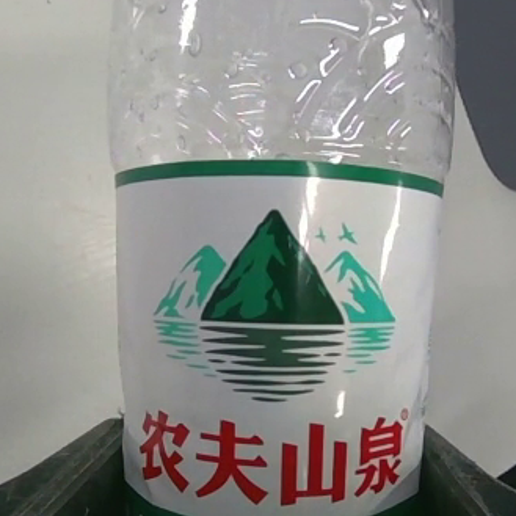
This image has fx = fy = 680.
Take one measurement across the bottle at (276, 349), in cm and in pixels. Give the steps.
Real span ≈ 5.0 cm
Endpoints: (121, 349), (427, 349)
Span in pixels = 427 − 121 = 306 px
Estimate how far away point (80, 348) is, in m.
0.31
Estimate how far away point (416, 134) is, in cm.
10.6
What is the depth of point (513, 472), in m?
0.31
